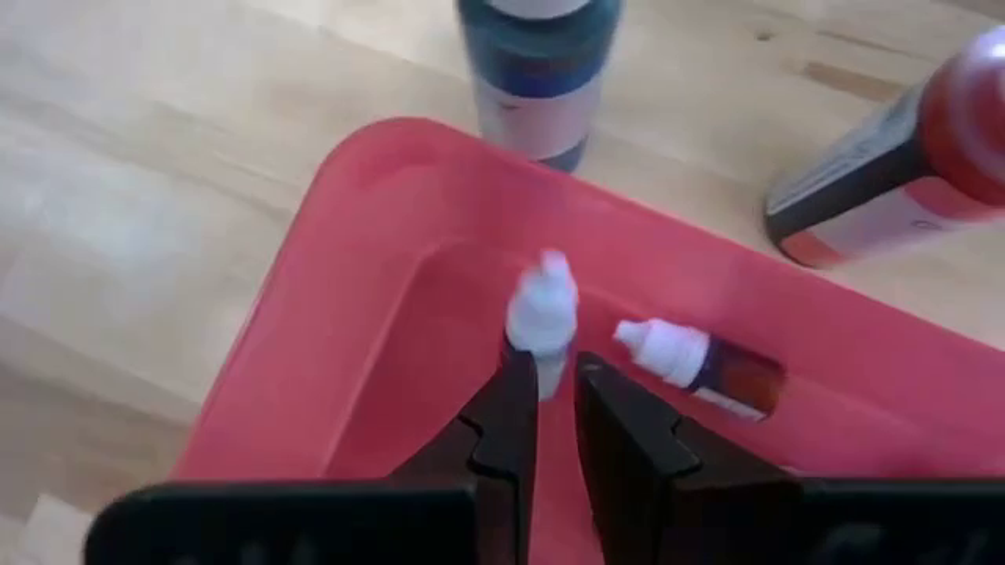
<question>With y measured upward from the image's bottom edge, is the y of the blue bottle near [539, 40] greater than the y of the white cap near [668, 346]?</question>
<answer>yes</answer>
<question>A shout from the camera bounces off each object. Which of the blue bottle near [539, 40] or the white cap near [668, 346] sends its echo back slower?</question>
<answer>the white cap</answer>
<question>Which half of the picture (left or right) would you mask so that the white cap near [668, 346] disappears?</question>
<answer>right</answer>
<question>If this photo were flipped left to right, which half would the white cap near [668, 346] appear in, left or right?</question>
<answer>left</answer>
